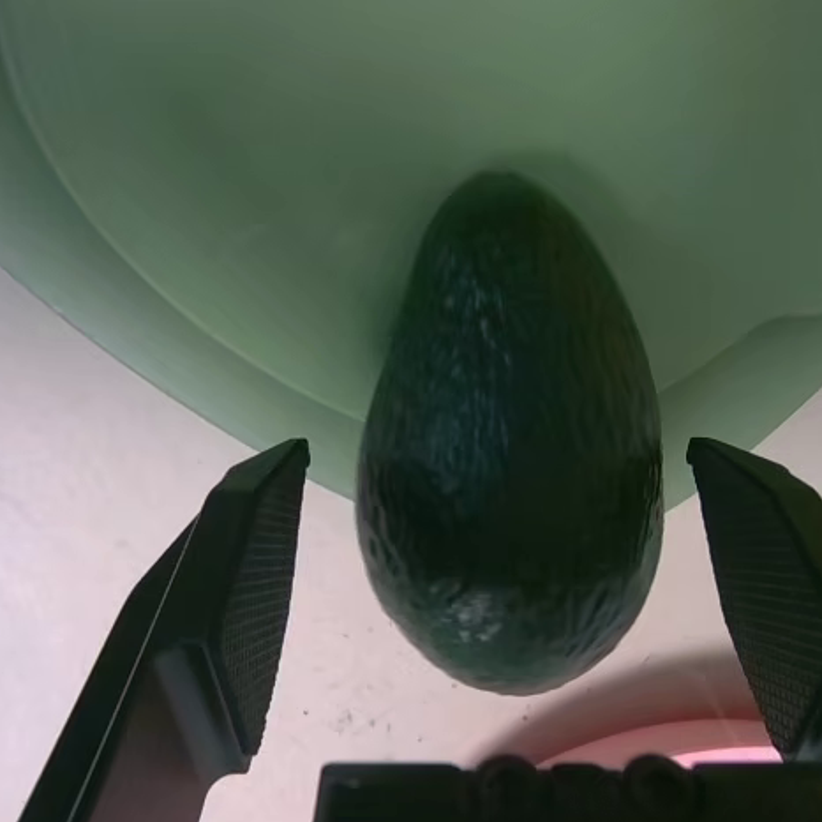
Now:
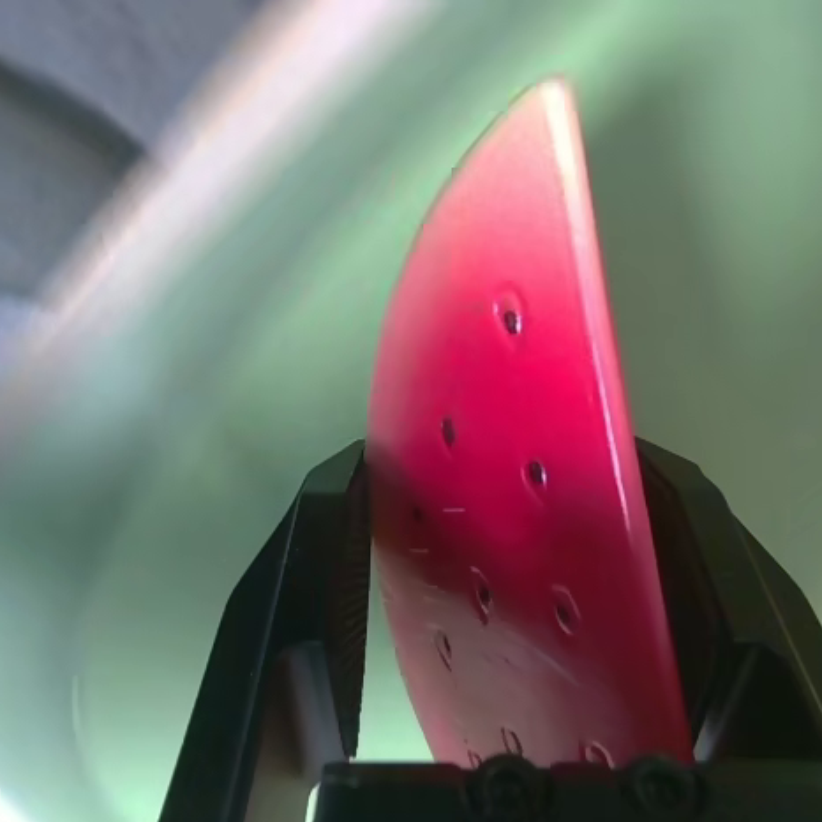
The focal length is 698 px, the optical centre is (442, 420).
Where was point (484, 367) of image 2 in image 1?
out of view
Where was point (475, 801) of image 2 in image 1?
on the gripper
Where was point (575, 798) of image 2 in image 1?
on the gripper
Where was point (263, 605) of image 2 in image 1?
on the gripper
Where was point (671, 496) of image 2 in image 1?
on the gripper
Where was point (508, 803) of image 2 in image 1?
on the gripper
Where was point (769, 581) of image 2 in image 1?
on the gripper
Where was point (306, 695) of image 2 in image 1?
on the gripper
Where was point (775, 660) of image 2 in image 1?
on the gripper
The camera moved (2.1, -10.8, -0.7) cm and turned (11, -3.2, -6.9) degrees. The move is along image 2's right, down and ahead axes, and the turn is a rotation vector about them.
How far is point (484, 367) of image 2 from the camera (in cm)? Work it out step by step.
In image 1: out of view, so can't triangulate
Depth by eye ≈ 9.4 cm
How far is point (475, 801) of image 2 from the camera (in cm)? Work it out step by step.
In image 1: it moves with the camera, so can't triangulate
Depth by eye ≈ 6.0 cm
